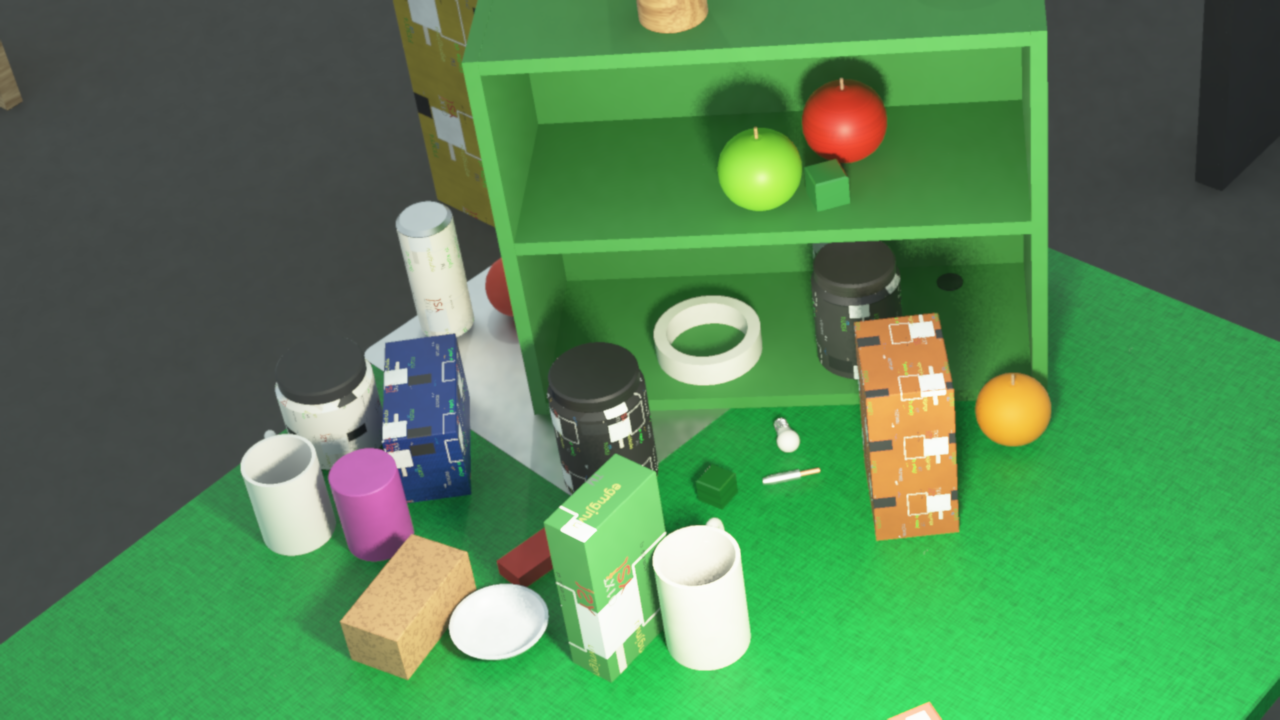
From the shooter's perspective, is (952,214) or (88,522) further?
(88,522)

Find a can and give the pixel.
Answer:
(435, 269)

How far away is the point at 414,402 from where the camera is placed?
77.27 inches

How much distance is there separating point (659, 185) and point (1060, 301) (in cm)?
40.9

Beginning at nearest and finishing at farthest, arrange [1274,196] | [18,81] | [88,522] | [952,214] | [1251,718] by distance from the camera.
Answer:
[1251,718] < [952,214] < [88,522] < [1274,196] < [18,81]

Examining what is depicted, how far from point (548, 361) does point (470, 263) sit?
170.7 cm

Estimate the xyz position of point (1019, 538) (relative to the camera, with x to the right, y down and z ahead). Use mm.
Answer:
(317, 149, 1860)

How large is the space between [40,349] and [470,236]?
742 millimetres

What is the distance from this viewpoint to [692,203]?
192.9 centimetres

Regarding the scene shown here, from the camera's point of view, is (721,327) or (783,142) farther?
(721,327)

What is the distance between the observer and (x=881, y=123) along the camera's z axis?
6.282ft

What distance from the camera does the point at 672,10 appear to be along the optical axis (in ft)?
5.835

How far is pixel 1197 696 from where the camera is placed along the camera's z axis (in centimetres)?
171.2

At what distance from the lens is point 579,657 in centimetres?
180.2

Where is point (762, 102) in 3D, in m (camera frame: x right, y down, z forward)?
(0.111, -0.233, 2.012)

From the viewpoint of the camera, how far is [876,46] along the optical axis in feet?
5.752

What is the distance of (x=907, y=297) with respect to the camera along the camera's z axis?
2.090 metres

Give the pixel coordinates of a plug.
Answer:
(787,476)

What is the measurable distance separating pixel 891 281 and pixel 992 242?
18.4 centimetres
